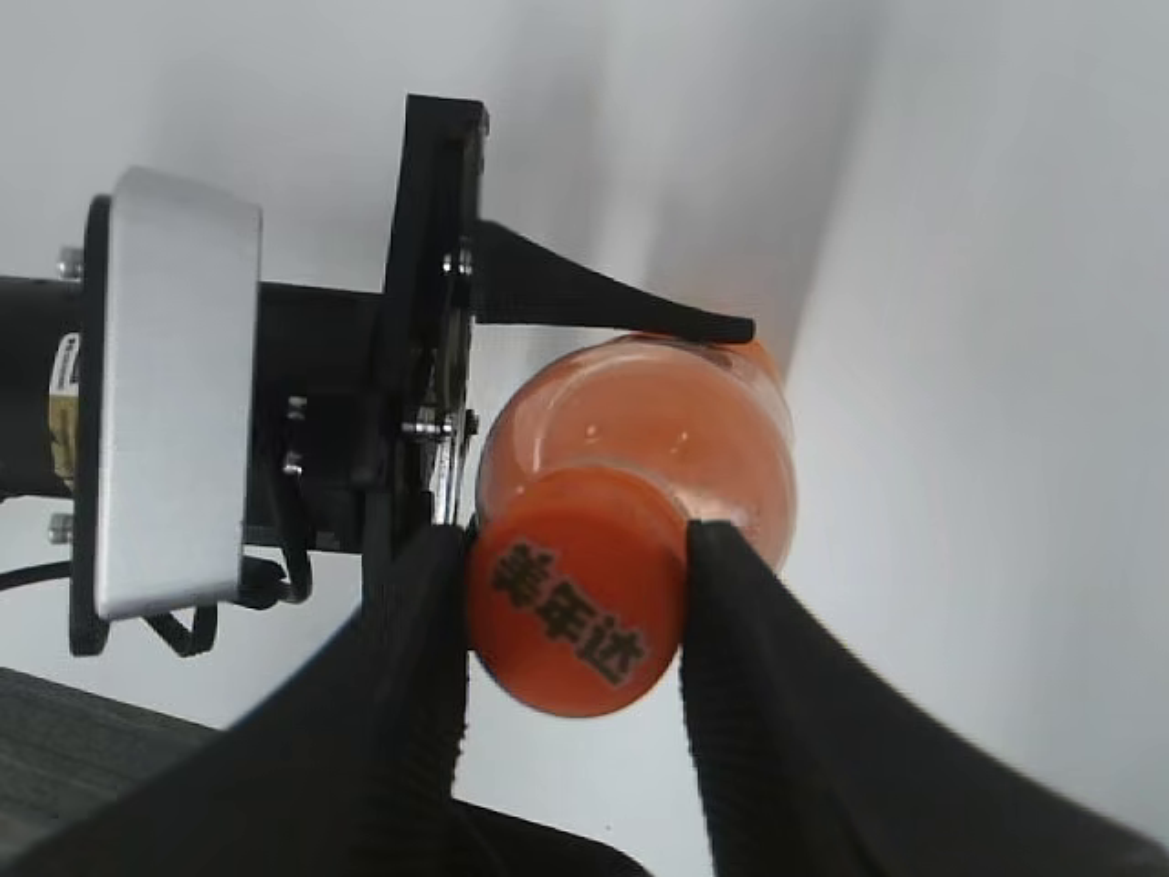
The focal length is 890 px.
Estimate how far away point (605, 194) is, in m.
0.347
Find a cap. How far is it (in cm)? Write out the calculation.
Position in the image: (578, 570)
Edge pixels: (576, 468), (576, 715)
Span in pixels = 715 - 468 = 247 px
True span ~ 3.2 cm
Distance = focal length * true span / span in pixels = 890 * 3.2 / 247 = 11.5 cm
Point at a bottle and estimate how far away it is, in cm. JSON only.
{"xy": [647, 433], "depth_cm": 15.1}
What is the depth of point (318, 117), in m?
0.369
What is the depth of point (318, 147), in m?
0.370
